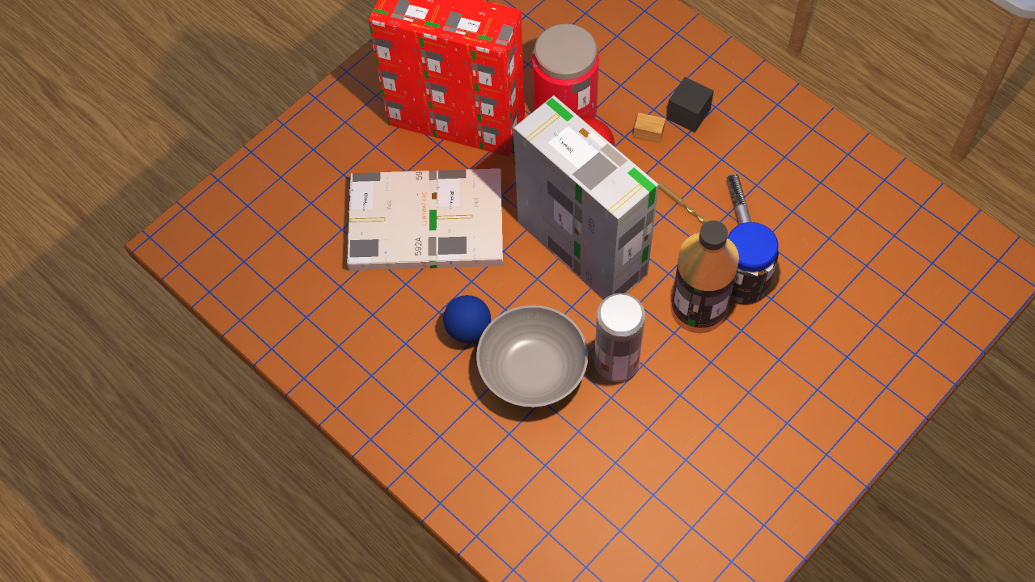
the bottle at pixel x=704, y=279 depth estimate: 1.56m.
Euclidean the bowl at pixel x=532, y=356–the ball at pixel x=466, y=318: 0.09m.
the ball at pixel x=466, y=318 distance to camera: 1.63m.
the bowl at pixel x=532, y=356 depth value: 1.66m.
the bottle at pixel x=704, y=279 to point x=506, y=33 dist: 0.36m.
